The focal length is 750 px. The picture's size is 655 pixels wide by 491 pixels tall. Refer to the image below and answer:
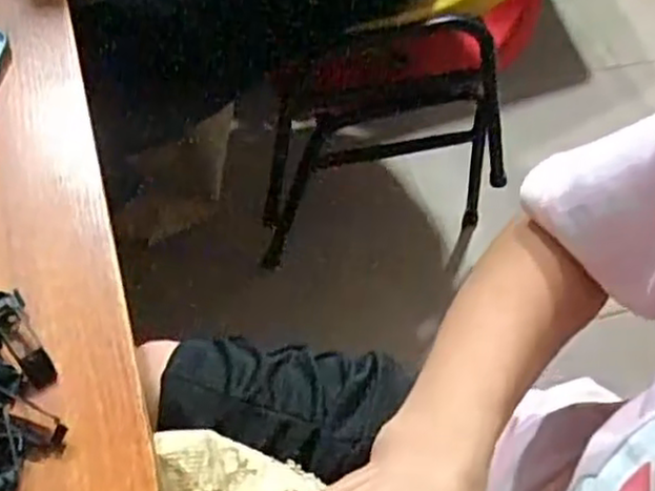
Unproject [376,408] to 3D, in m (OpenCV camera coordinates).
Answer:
(0.033, 0.111, 0.511)

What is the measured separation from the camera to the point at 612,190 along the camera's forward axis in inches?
13.82

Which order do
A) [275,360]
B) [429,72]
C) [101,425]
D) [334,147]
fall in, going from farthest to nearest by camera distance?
[334,147] → [429,72] → [275,360] → [101,425]

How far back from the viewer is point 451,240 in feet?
4.041

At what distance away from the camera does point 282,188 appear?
3.510 ft

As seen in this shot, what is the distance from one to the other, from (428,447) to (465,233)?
0.958 m

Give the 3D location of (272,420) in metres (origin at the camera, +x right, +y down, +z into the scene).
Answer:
(-0.039, 0.123, 0.524)

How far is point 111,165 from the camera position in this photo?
1.010m

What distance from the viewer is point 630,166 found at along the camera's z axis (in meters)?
0.341

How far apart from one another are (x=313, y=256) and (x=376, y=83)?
13.88 inches

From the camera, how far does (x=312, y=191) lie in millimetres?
1091

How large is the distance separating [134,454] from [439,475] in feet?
0.577

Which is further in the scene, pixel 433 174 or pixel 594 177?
pixel 433 174

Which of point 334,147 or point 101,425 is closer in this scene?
point 101,425

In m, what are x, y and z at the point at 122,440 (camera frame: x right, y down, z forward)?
(-0.112, 0.106, 0.399)

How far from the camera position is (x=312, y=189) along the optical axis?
1.086 metres

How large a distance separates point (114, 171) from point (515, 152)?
2.238ft

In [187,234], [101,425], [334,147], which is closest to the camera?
[101,425]

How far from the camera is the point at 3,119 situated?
51.6 centimetres

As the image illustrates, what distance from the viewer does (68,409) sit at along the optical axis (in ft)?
1.327

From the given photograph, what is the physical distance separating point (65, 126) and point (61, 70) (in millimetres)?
59

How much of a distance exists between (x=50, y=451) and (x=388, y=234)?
85.3cm

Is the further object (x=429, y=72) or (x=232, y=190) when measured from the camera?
(x=232, y=190)
